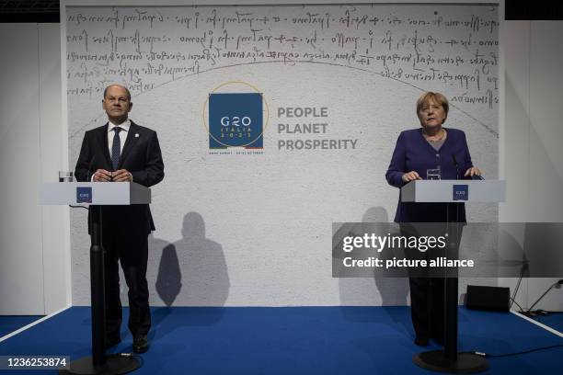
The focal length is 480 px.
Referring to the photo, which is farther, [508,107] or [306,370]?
[508,107]

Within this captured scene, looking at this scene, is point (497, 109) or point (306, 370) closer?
point (306, 370)

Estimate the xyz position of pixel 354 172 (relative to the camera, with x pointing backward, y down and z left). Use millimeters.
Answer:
(-4527, -144, -694)

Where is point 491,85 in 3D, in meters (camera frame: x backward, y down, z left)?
(-4.51, -0.96, -1.99)

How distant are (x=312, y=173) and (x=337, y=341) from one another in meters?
1.67

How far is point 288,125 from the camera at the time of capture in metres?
4.54

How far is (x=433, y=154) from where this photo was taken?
333cm

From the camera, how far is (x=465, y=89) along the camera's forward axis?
4523mm

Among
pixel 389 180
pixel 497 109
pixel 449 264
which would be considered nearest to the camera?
pixel 449 264

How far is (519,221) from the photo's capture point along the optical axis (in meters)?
4.54

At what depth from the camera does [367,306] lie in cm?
451

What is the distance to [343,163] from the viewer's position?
178 inches

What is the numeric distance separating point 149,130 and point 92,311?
1.31m

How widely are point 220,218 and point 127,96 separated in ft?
5.34

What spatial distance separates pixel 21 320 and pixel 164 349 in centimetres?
213

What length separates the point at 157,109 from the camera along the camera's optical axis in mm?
4547

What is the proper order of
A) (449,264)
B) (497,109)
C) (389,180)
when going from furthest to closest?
(497,109)
(389,180)
(449,264)

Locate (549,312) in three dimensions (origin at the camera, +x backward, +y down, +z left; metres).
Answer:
(-4.48, 1.17, -2.52)

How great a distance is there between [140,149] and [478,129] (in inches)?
122

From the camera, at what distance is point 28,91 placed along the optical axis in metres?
4.67

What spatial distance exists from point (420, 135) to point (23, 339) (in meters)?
3.22

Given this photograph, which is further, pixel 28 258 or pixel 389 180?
pixel 28 258

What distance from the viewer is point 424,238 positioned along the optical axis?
3.38 m
